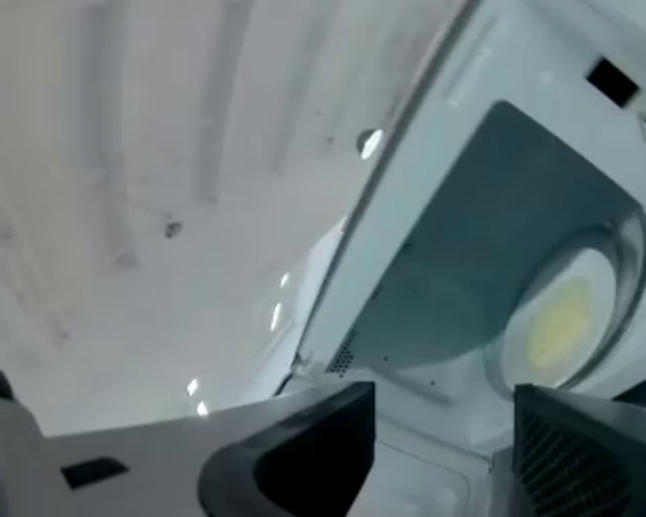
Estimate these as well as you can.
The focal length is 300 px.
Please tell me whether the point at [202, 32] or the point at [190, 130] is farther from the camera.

point at [190, 130]

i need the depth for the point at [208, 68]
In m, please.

3.21

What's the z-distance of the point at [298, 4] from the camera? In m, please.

3.30

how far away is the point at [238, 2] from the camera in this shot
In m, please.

2.84

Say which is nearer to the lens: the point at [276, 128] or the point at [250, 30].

point at [250, 30]

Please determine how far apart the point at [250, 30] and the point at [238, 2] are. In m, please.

0.37

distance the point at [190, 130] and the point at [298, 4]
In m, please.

2.03

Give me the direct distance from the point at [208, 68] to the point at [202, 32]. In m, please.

0.43

